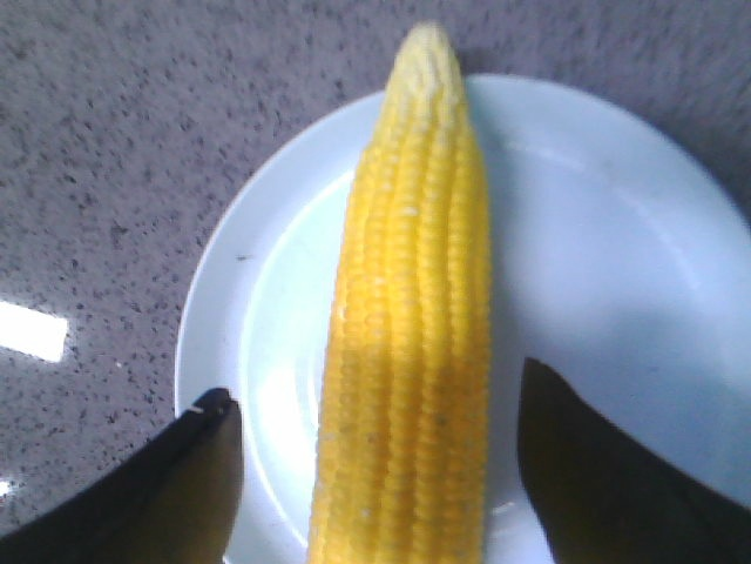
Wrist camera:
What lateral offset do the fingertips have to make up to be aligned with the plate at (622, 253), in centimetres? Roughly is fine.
7cm right

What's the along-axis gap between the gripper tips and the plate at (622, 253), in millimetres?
69mm

